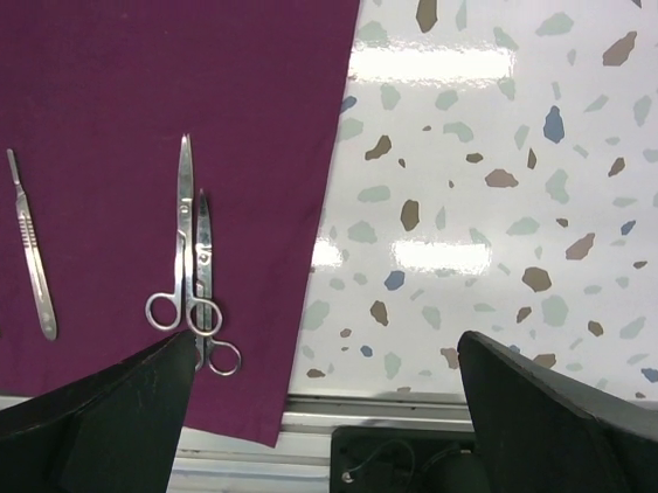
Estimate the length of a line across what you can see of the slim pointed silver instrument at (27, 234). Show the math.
True span ≈ 13.5 cm
Opposite edges: (9, 149), (51, 339)
Span in pixels = √((51 − 9)² + (339 − 149)²) = 195 px
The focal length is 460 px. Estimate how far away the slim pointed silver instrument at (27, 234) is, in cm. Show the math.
Distance = focal length × true span / span in pixels = 460 × 13.5 / 195 = 31.8 cm
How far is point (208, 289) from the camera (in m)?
0.321
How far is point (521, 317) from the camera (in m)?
0.321
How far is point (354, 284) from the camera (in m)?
0.319
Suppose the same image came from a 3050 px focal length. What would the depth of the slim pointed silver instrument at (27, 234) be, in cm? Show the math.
Distance = focal length × true span / span in pixels = 3050 × 13.5 / 195 = 211.2 cm
